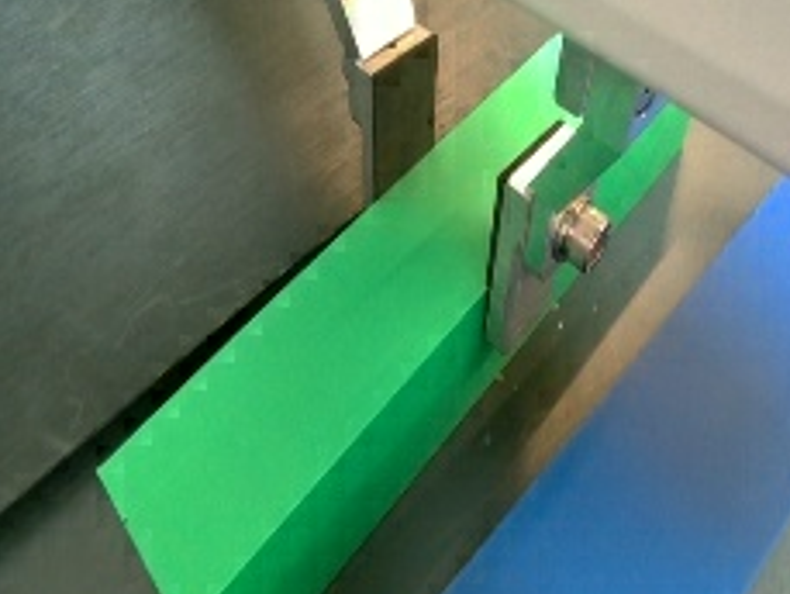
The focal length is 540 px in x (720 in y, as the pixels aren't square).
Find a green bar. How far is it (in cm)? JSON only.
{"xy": [250, 488], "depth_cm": 10.7}
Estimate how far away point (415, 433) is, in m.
0.133
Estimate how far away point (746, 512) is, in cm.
10.2
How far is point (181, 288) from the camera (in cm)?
16.2
